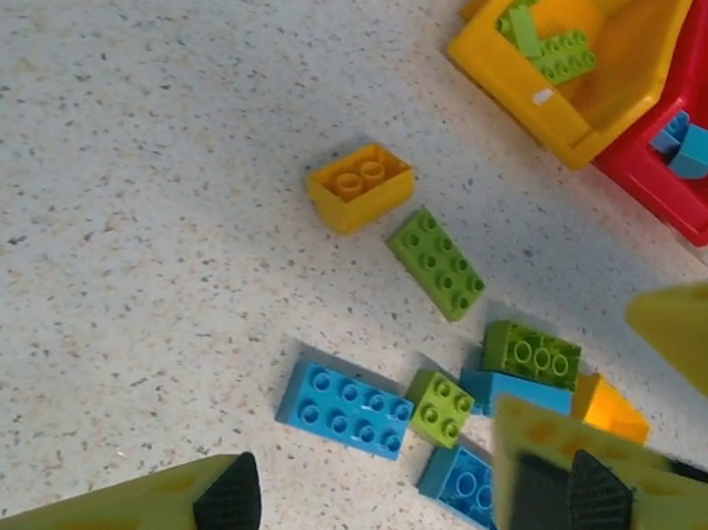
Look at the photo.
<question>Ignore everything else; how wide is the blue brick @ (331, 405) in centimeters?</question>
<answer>3.1</answer>
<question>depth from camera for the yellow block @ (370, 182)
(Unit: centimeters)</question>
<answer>29.8</answer>
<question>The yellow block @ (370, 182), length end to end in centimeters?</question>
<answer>5.2</answer>
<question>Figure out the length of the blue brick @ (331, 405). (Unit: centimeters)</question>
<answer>6.6</answer>
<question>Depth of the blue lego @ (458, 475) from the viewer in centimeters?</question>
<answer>30.7</answer>
